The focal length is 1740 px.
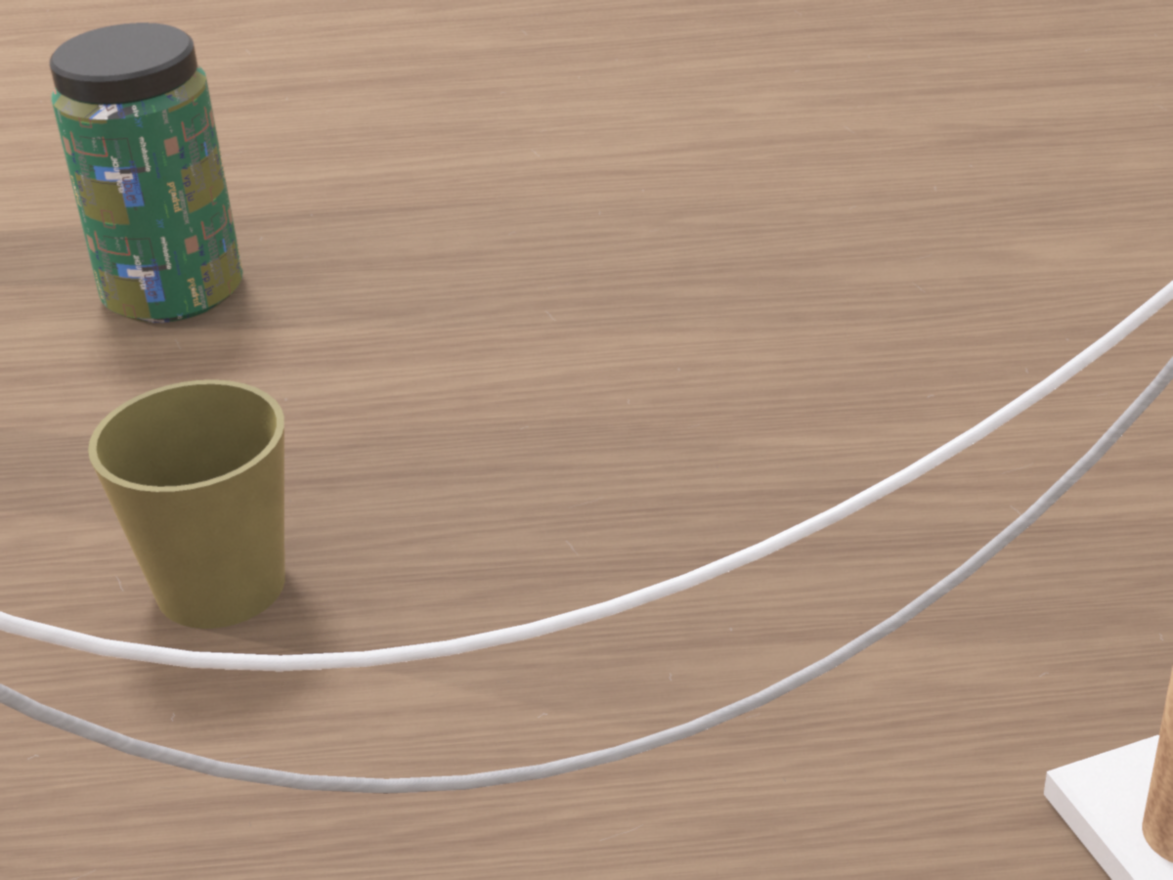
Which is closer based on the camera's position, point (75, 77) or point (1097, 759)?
point (1097, 759)

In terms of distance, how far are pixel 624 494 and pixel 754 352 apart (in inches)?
5.09

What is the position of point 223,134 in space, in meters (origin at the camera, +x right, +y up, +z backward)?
(-0.228, 0.192, -1.090)

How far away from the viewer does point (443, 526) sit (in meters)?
0.751

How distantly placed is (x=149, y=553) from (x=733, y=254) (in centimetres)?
38.4

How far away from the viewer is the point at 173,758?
0.401m

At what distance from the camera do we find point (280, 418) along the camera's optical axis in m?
0.685

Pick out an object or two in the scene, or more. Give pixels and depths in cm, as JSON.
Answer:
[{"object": "jar", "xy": [146, 170], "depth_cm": 84.9}]

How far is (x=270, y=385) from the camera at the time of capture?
849 mm

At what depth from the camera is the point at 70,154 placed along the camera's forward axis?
856mm

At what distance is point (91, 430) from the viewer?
2.706 ft

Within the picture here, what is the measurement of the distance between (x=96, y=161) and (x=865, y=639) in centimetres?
53.0

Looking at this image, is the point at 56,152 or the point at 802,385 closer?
the point at 802,385

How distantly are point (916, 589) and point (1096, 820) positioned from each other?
5.70 inches

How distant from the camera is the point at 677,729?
0.458 metres

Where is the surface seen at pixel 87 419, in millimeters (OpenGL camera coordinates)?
(-239, 10, -833)

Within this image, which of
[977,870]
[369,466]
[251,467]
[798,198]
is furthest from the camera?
[798,198]

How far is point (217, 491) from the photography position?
0.655 meters
